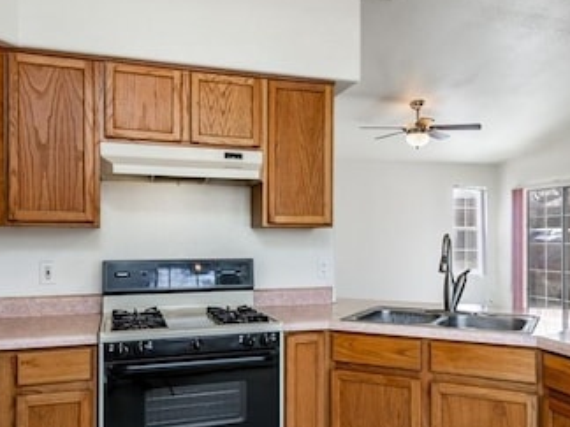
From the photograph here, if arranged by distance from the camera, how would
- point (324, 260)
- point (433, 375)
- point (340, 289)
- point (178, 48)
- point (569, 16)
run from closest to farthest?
point (433, 375) < point (178, 48) < point (324, 260) < point (569, 16) < point (340, 289)

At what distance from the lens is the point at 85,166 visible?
2759mm

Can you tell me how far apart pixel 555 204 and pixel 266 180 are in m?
5.82

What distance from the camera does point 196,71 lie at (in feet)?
9.67

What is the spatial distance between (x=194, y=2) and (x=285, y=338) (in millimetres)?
1654

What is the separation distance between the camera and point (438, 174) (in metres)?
8.37

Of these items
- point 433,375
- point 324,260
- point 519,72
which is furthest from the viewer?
point 519,72

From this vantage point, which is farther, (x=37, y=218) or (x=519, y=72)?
(x=519, y=72)

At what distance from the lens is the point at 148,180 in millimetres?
3014

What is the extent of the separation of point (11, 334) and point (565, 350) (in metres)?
2.13

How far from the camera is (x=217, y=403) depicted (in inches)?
97.6

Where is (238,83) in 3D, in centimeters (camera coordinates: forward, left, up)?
(300, 23, 64)

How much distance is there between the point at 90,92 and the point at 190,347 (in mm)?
1261

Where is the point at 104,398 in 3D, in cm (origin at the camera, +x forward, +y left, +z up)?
(232, 72, -74)

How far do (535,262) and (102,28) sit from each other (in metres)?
6.89

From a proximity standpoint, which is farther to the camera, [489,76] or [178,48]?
[489,76]

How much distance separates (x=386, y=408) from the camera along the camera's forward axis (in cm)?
255

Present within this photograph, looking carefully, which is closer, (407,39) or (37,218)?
(37,218)

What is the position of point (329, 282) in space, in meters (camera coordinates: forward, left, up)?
(3.40, -0.26, -0.40)

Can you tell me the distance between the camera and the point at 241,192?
3.27m

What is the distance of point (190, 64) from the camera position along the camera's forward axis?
2904 millimetres

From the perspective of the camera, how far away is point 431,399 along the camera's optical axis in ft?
7.99

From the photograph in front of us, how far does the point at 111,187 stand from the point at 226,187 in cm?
59
